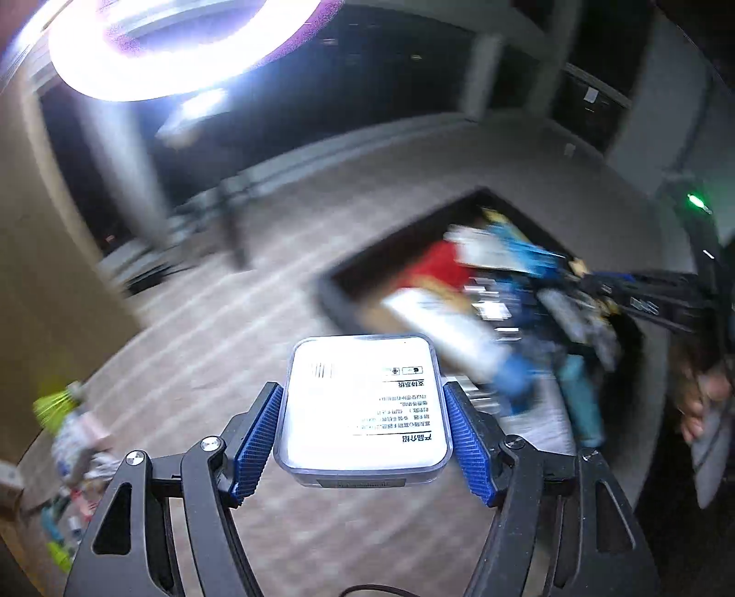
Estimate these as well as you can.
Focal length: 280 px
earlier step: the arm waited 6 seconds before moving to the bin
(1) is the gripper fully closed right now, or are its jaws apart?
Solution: its jaws are apart, held open around an object between them.
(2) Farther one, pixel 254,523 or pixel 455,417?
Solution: pixel 254,523
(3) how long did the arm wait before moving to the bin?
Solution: 6 seconds
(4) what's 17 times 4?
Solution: it's 68
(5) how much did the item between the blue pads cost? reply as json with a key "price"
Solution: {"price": "can't tell from the photo"}
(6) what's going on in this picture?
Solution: a gripper with blue pads holds a small clear case with a printed label, above a floor with a dark bin full of mixed items and another pile of stuff off to the left.
